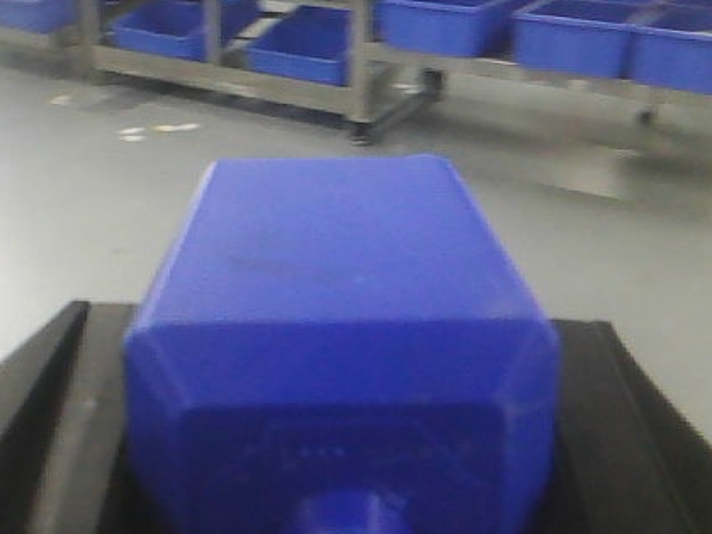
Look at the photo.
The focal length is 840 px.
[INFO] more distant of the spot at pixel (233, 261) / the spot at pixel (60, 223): spot at pixel (60, 223)
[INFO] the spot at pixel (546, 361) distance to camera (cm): 9.1
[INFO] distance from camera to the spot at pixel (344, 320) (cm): 9.0
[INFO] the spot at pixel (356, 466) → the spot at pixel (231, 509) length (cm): 1.3
